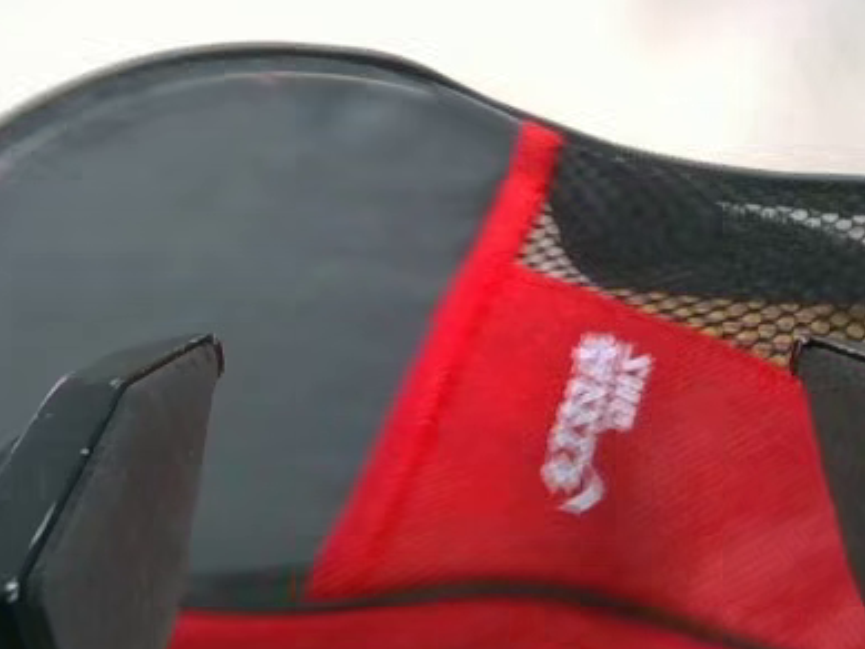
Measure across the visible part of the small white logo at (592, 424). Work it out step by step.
Actual span ≈ 1.3 cm
Opposite edges: (556, 414), (622, 433)
Apparent span = sqrt((622 - 556)^2 + (433 - 414)^2) = 69 px
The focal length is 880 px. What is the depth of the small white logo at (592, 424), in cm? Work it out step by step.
Distance = focal length * actual span / apparent span = 880 * 1.3 / 69 = 16.6 cm
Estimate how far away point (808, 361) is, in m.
0.10
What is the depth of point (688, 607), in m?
0.14
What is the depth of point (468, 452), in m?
0.17
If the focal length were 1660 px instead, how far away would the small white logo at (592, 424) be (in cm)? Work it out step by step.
Distance = focal length * actual span / apparent span = 1660 * 1.3 / 69 = 31.3 cm
